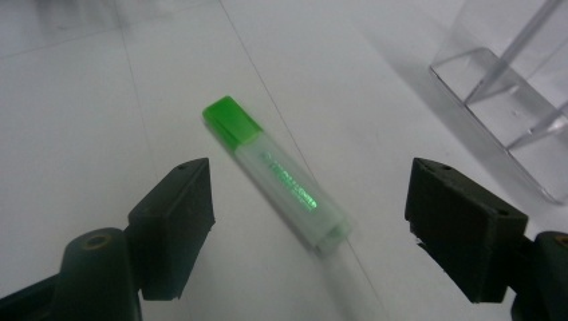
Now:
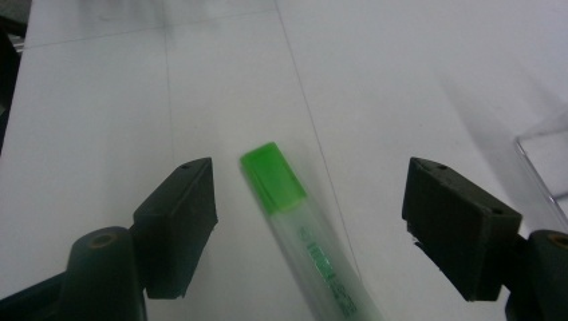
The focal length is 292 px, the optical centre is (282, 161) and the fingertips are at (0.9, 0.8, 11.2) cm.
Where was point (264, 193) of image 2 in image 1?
[226, 133]
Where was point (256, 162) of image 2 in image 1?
[216, 111]
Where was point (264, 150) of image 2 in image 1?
[221, 102]
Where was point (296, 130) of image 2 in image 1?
[249, 88]
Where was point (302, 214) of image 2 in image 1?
[260, 142]
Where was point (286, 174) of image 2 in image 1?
[242, 116]
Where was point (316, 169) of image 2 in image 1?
[270, 113]
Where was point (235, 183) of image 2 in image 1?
[201, 136]
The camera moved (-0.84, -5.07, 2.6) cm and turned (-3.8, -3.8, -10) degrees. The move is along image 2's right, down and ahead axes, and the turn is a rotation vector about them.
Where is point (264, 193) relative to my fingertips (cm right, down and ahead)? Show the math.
In image 1: (226, 133)
Lens distortion: small
Corrected for the turn = (226, 133) rotated by (3.8, 3.8, 10) degrees = (253, 106)
Shift in y = 106 - 193 = -87 px
Pixels from centre = 106 - 161 = -55 px
Depth = (focal length · move down - pixels from centre · move ahead) / shift = (292 · (-5.07) - (-55) · 2.6) / (-87) = (-1480.44 - (-143)) / (-87) = -1337.44 / (-87) = 15.4 cm
Right of the camera = (x - centre x) · depth / focal length = (264 - 282) · 15.4 / 292 = -0.9 cm
Down from the camera = (y - centre y) · depth / focal length = (193 - 161) · 15.4 / 292 = 1.7 cm
Offset = (right, down, depth) - fingertips = (-0.9, 1.7, 15.4) - (0.9, 0.8, 11.2) = (-1.8, 0.9, 4.2) cm
Is that point where the fingertips would close? no
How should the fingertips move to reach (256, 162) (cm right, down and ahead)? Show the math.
In image 1: (216, 111)
Lens distortion: small
Corrected for the turn = (216, 111) rotated by (3.8, 3.8, 10) degrees = (247, 82)
Shift in y = 82 - 162 = -80 px
Pixels from centre = 82 - 161 = -79 px
Depth = (focal length · move down - pixels from centre · move ahead) / shift = (292 · (-5.07) - (-79) · 2.6) / (-80) = (-1480.44 - (-205.4)) / (-80) = -1275.04 / (-80) = 15.9 cm
Right of the camera = (x - centre x) · depth / focal length = (256 - 282) · 15.9 / 292 = -1.4 cm
Down from the camera = (y - centre y) · depth / focal length = (162 - 161) · 15.9 / 292 = 0.1 cm
Offset = (right, down, depth) - fingertips = (-1.4, 0.1, 15.9) - (0.9, 0.8, 11.2) = (-2.3, -0.7, 4.7) cm
Is that point where the fingertips would close? no
